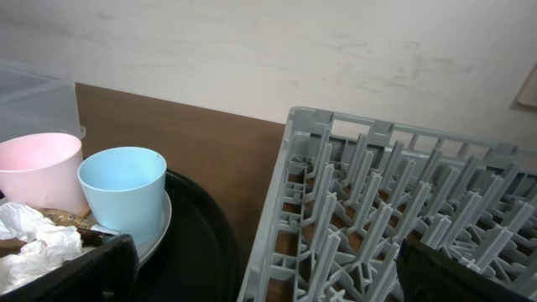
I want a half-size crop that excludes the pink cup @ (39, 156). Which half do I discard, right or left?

left

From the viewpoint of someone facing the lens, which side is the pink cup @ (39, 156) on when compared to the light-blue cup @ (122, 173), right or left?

right

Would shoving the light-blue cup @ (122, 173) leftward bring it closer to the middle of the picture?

no

